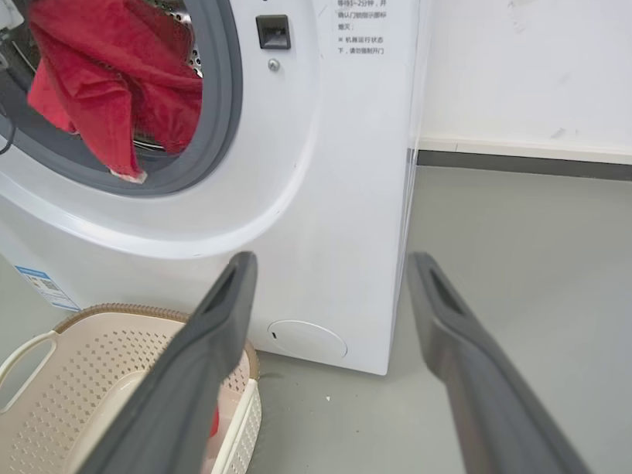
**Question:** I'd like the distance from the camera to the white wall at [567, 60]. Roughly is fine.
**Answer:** Approximately 731 millimetres.

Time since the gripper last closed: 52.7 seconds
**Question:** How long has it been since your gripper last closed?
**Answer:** 52.7 seconds

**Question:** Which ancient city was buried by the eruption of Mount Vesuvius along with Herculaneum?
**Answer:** Pompeii was buried along with Herculaneum in AD 79.

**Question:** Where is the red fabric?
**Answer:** The red fabric is in the round opening of the washing machine.

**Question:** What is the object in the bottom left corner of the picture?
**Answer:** A beige plastic basket

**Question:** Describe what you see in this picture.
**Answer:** Two dark gripper fingers reach toward a white front-loading washing machine with red fabric hanging in its open door, with a perforated basket on the grey floor nearby.

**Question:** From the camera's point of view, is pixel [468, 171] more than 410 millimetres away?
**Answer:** Yes.

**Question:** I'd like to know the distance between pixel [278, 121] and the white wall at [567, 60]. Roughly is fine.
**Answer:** Approximately 719 millimetres.

